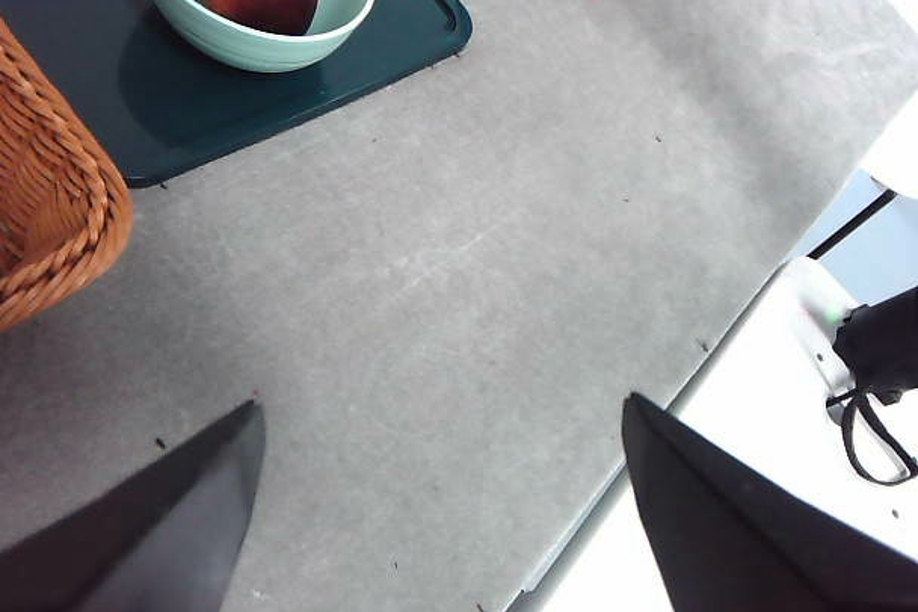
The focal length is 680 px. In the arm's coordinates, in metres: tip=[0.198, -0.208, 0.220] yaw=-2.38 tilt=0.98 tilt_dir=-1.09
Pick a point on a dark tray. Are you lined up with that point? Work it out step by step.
Dark tray: at (168, 108)
Where the gripper would land, going straight down: (267, 571)
Error right in the picture ≈ -0.081 m
Error up in the picture ≈ 0.210 m
Picture right, in the arm's axes = (cos(yaw), sin(yaw)) = (cos(-2.38), sin(-2.38)) = (-0.724, -0.690)
Picture up, in the arm's axes = (-sin(yaw), cos(yaw)) = (0.690, -0.724)
Move = error right · picture right + error up · picture up = -0.081 · (-0.724, -0.690) + 0.210 · (0.690, -0.724) = (0.204, -0.096) m
Target = tip + move = (0.198, -0.208) + (0.204, -0.096) = (0.402, -0.304) m
Distance to move = √(0.204² + (-0.096)²) = 0.225 m
Lined up (within 0.02 m)? 0.225 ≥ 0.02, so no
